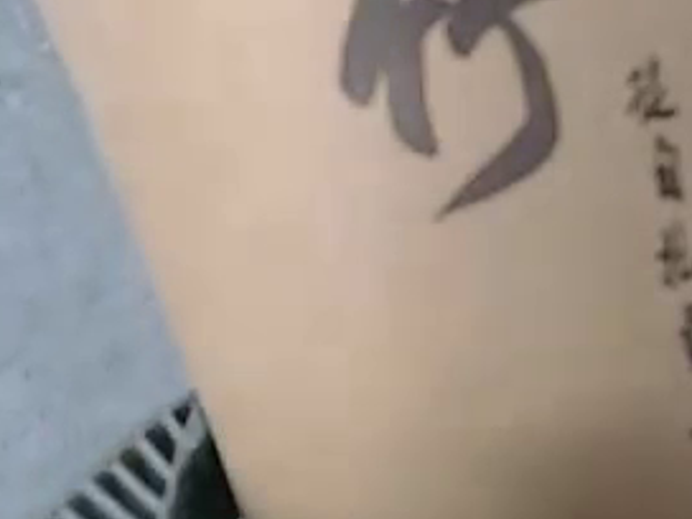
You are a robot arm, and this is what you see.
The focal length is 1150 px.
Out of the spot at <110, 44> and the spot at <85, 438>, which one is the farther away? spot at <85, 438>
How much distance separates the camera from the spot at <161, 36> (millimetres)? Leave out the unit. 82
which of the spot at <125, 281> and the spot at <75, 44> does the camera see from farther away spot at <125, 281>
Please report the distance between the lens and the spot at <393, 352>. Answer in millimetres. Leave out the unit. 85
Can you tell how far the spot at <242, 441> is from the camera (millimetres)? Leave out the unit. 98
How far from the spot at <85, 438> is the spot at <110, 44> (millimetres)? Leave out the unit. 284
